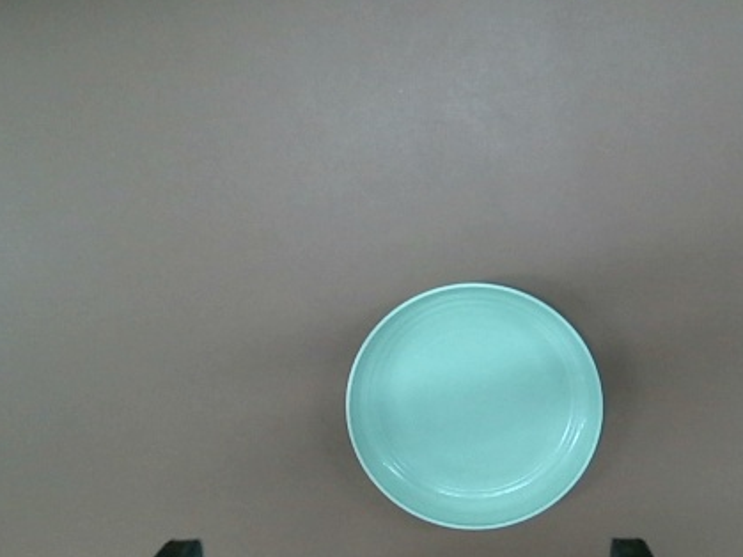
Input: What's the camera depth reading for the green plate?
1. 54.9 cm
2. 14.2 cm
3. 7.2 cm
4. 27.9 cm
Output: 1
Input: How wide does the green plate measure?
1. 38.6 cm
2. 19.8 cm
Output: 2
